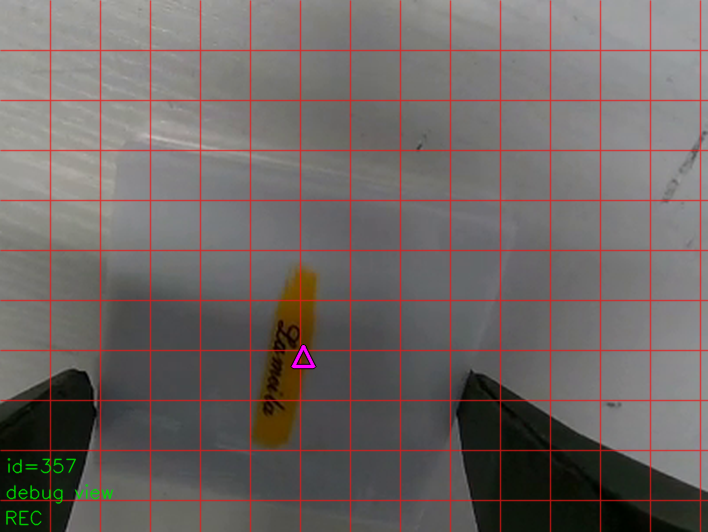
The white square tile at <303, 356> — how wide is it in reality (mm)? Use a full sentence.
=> The true width of the white square tile at <303, 356> is 77 millimeters.
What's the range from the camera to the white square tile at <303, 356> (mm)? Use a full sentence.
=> The white square tile at <303, 356> sits 144 millimeters from the camera.
